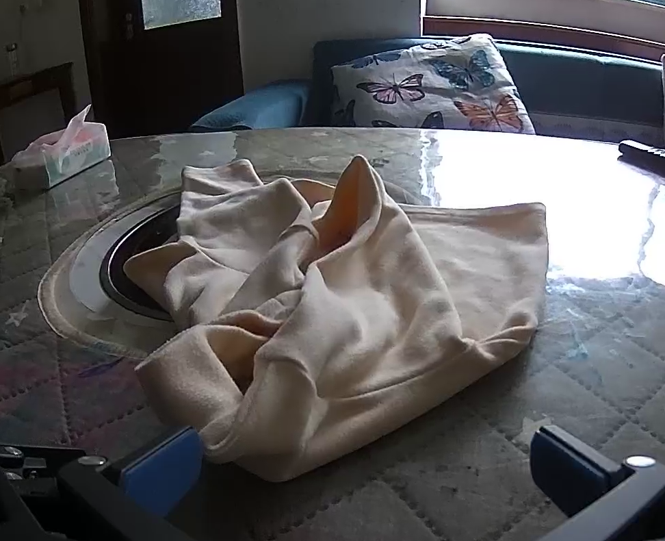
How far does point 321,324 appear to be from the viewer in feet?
0.663

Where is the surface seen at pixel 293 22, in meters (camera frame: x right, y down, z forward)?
(-0.173, -1.037, 1.942)

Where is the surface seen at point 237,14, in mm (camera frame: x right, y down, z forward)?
(-422, -1110, 1982)

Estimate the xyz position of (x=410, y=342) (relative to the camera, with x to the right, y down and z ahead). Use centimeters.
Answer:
(3.7, 3.4, 23.8)

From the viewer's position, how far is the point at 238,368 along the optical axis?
189 mm

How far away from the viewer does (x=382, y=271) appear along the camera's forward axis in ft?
0.953

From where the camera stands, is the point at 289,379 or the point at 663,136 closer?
the point at 289,379

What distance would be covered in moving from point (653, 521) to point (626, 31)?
9.028 feet

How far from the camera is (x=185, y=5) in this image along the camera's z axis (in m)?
2.305

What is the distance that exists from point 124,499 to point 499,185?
0.453 meters

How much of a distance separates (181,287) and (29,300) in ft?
0.461

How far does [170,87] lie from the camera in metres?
2.319

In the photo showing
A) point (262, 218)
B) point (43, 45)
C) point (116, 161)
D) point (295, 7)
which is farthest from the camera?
point (43, 45)

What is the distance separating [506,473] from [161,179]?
48.1 cm

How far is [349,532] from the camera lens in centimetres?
16.8

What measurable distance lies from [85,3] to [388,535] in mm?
2690

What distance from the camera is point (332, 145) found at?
610mm

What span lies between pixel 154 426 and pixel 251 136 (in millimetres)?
527

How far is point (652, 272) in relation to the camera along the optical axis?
310 millimetres

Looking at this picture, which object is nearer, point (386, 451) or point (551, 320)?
point (386, 451)

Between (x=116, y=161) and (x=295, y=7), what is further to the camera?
(x=295, y=7)

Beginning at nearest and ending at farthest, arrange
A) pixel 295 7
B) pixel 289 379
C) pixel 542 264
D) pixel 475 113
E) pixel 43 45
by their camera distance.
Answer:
pixel 289 379
pixel 542 264
pixel 475 113
pixel 295 7
pixel 43 45

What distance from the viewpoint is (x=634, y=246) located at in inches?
13.67
